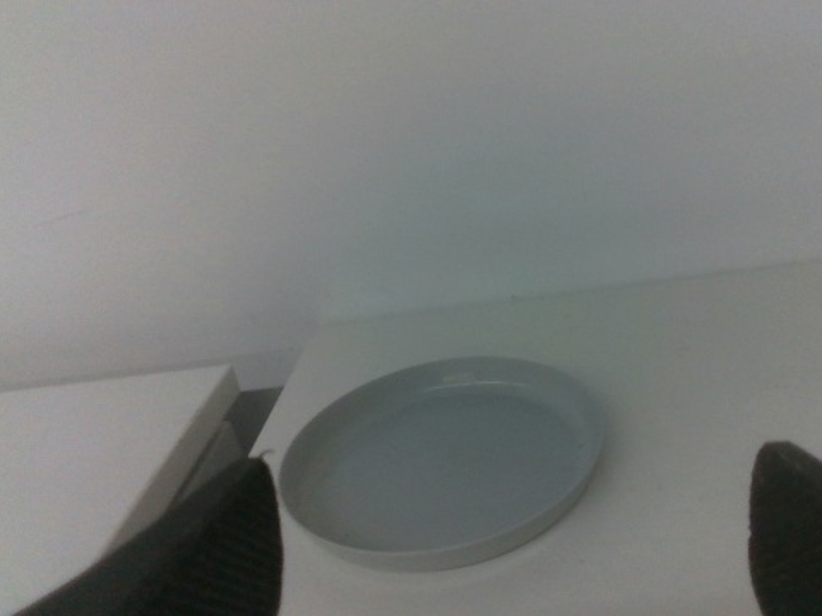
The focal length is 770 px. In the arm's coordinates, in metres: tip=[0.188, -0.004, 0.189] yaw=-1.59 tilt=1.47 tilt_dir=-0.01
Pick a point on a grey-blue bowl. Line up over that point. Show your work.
Grey-blue bowl: at (440, 454)
Going straight down, the gripper lands: below the picture
Error right in the picture ~ -0.060 m
Error up in the picture ~ 0.300 m
Picture right, in the arm's axes = (cos(yaw), sin(yaw)) = (cos(-1.59), sin(-1.59)) = (-0.019, -1.000)
Picture up, in the arm's axes = (-sin(yaw), cos(yaw)) = (1.000, -0.019)
Move = error right * picture right + error up * picture up = -0.060 * (-0.019, -1.000) + 0.300 * (1.000, -0.019) = (0.301, 0.054) m
Goal = tip + move = (0.188, -0.004) + (0.301, 0.054) = (0.489, 0.050) m
Length of the move = sqrt(0.301**2 + 0.054**2) = 0.306 m
Already lined up (within 0.02 m)? 0.306 >= 0.02, so no
